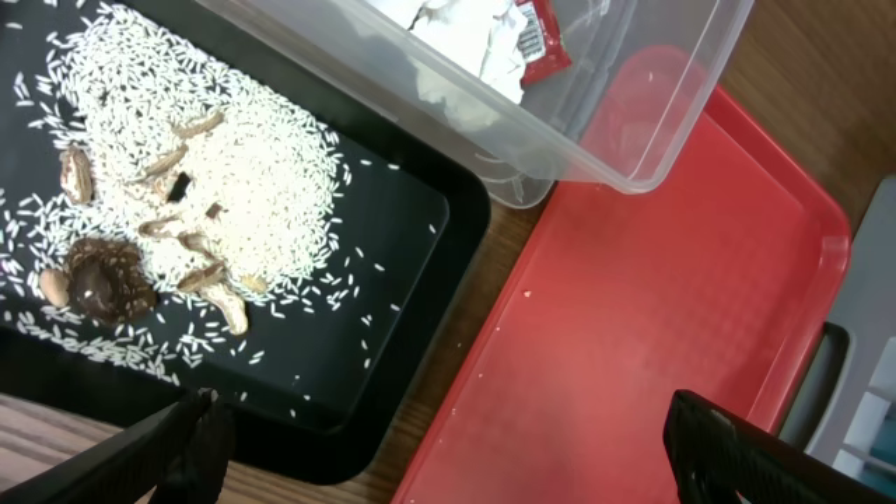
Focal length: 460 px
State the distance between the gripper fingertips and the red snack wrapper. [centimeters] -> It's 25.8 cm.
